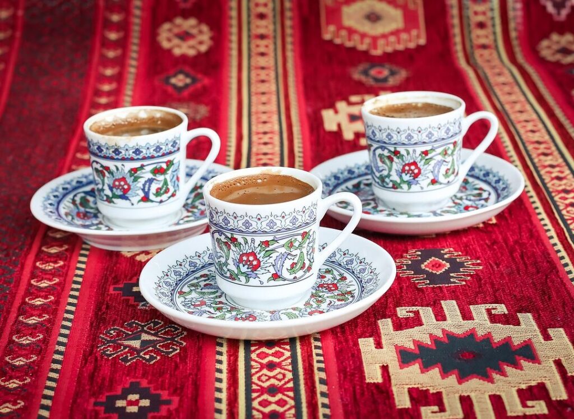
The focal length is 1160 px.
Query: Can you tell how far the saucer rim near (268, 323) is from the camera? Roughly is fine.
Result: 526 mm
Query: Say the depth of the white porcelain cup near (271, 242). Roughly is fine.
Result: 548 mm
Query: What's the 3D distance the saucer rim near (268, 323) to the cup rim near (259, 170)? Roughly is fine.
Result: 90 mm
